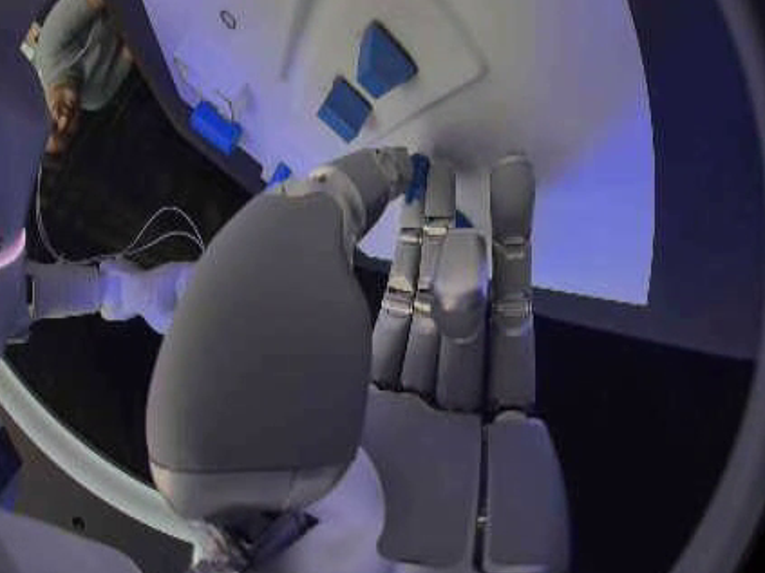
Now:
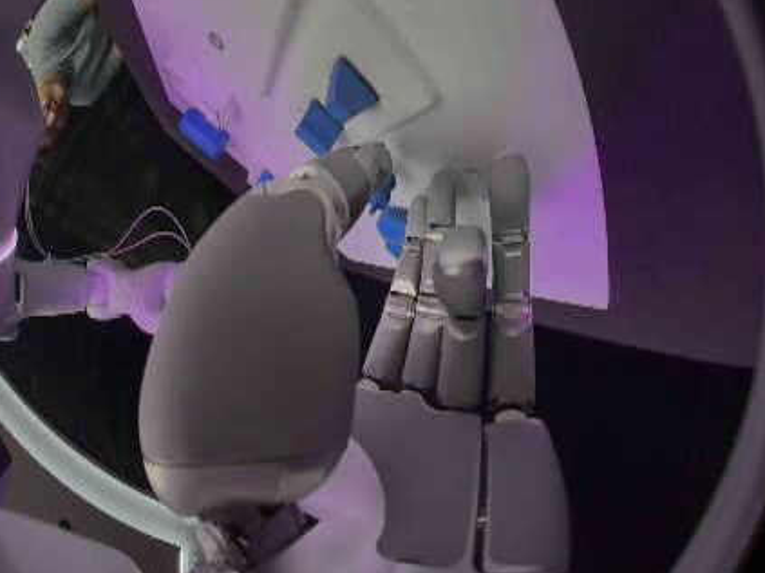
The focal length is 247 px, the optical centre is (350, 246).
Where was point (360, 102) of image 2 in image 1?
[396, 74]
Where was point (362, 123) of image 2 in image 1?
[396, 100]
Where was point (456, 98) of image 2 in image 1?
[504, 70]
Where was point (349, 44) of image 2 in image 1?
[384, 6]
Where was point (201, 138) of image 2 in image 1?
[213, 133]
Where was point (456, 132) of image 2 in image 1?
[501, 110]
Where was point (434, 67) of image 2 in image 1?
[481, 34]
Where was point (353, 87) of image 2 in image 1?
[388, 56]
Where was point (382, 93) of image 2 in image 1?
[421, 62]
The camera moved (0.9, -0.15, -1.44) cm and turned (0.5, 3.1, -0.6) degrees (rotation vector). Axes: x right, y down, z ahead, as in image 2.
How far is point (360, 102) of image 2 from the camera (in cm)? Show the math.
Match in image 1: (396, 74)
Lens distortion: too large to triangulate
Estimated depth ≈ 9.8 cm
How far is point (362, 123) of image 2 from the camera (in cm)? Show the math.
Match in image 1: (396, 100)
Lens distortion: too large to triangulate
Estimated depth ≈ 12.3 cm
